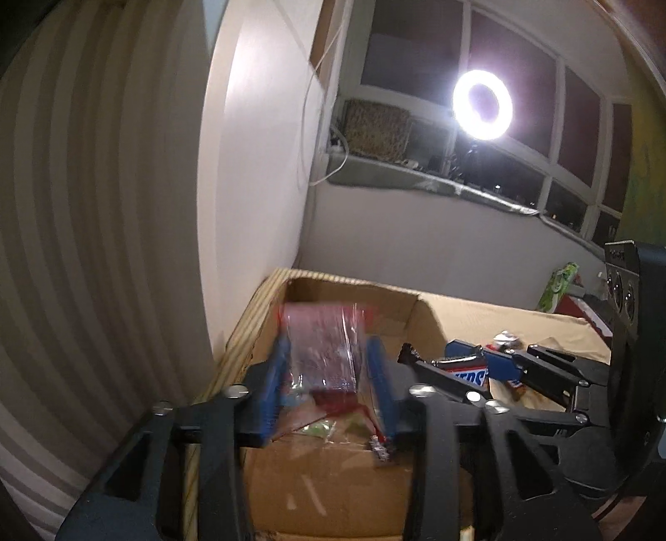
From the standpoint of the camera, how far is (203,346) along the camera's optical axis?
212 mm

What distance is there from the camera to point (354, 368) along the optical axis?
0.337 ft

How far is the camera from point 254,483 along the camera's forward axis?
0.132 m

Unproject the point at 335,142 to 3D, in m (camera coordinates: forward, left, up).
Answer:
(1.025, -0.036, 0.598)

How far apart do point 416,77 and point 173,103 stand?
156.6 cm

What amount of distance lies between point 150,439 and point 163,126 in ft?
0.571

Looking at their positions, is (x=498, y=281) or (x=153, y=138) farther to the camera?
(x=498, y=281)

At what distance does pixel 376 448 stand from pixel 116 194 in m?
0.297

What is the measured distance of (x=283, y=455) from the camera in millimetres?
159

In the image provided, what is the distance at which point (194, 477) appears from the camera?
122 mm

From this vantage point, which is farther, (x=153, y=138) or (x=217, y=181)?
(x=217, y=181)

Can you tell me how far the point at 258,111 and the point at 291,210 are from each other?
33.8 centimetres

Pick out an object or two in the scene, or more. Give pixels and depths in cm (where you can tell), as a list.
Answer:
- clear red-edged snack packet (325, 350)
- ring light (483, 104)
- brown cardboard box (408, 308): 29.8 cm

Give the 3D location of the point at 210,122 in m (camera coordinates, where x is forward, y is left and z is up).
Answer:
(0.132, 0.076, 0.100)

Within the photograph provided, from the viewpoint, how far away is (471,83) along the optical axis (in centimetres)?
58.0

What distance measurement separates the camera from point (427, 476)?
41 mm

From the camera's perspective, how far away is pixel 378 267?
0.864m

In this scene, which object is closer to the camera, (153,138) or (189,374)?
(153,138)
